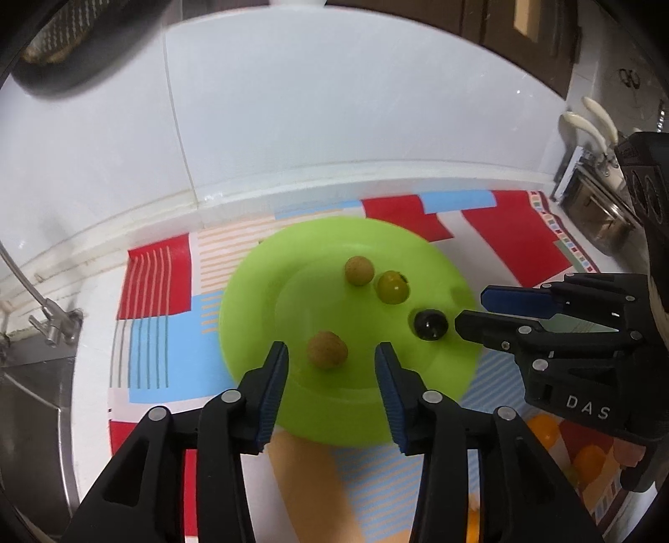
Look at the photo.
Question: Spin the picture half a turn in its own plane. Which side of the black fruit at (430, 325) is the brown fruit at (327, 348) on then, left or right?
Answer: right

Question: If the column index for the black fruit at (430, 325) were accidentally copied from the brown fruit at (327, 348), would it be too large or too small, with columns numbered left to right?
Answer: too small

